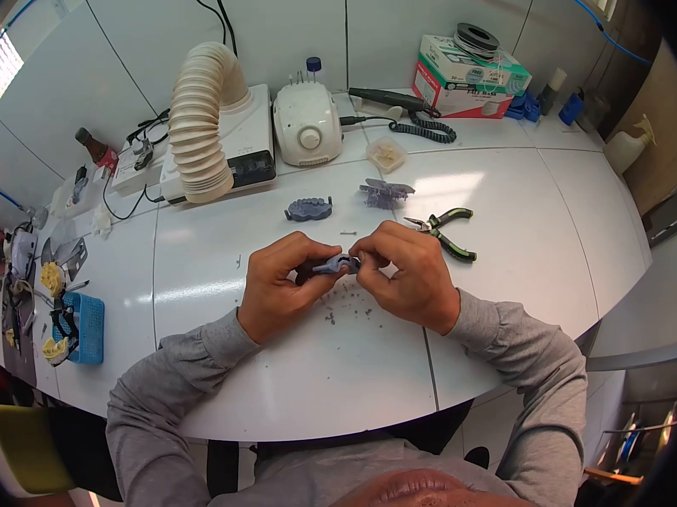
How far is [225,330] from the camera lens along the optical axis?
0.27 m

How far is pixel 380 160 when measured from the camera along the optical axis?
385mm

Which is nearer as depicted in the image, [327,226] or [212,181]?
[212,181]

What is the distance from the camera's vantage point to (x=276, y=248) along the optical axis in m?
0.26

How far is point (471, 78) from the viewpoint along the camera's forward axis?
1.089 ft

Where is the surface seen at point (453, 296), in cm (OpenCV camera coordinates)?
(12.5, 4.7, 26.1)

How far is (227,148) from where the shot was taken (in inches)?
13.61

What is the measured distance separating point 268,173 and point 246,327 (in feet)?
0.72

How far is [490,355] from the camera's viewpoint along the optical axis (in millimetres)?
250

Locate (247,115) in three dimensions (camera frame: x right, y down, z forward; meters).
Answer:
(-0.144, -0.223, 0.359)

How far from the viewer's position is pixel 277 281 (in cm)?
26.0

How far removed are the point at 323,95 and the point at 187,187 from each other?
0.851ft

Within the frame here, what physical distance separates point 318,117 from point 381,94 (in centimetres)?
15.1

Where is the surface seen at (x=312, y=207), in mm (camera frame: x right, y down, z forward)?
(-36, -65, 359)

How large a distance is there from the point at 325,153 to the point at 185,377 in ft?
1.23

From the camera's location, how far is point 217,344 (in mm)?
263

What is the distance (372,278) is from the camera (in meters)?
0.27

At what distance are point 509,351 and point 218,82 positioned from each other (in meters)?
0.46

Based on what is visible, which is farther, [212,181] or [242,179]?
[242,179]

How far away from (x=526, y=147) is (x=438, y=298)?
0.47m
